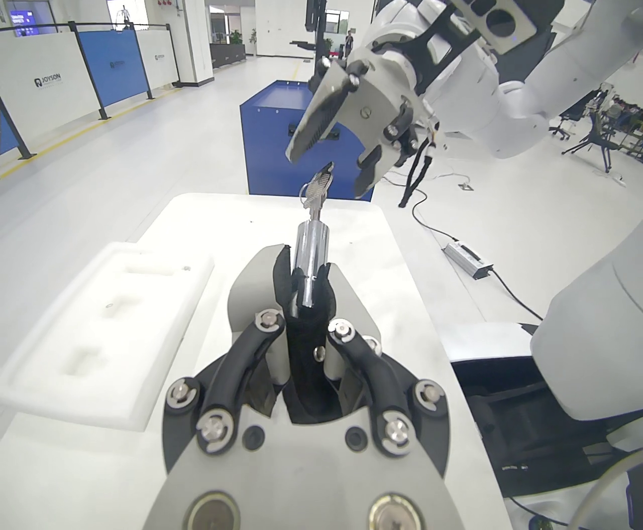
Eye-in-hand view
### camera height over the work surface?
13.3 inches

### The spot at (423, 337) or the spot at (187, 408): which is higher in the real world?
the spot at (187, 408)

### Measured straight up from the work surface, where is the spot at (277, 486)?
10.7 inches

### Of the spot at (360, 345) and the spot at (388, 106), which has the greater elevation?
the spot at (388, 106)

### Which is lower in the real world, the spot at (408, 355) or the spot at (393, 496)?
the spot at (408, 355)

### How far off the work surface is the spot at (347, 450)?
10.6 inches

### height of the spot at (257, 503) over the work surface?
10.7 inches

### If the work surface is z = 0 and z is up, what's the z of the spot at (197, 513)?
10.7 inches

